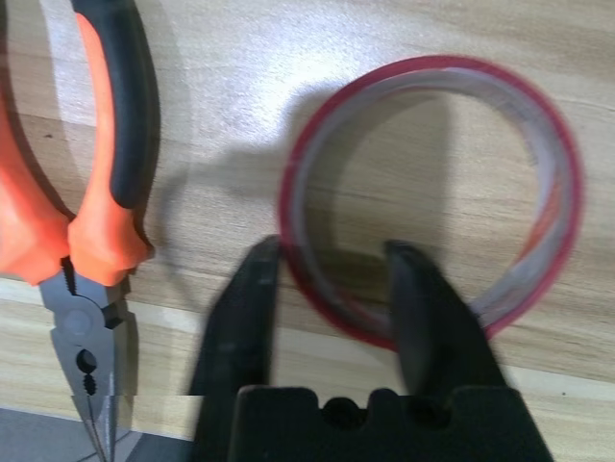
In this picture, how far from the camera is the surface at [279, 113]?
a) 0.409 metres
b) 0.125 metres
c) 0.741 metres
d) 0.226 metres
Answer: b)
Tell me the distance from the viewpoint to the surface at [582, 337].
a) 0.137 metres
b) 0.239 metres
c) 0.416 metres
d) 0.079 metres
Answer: a)
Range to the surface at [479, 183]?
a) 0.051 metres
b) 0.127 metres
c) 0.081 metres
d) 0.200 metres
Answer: b)
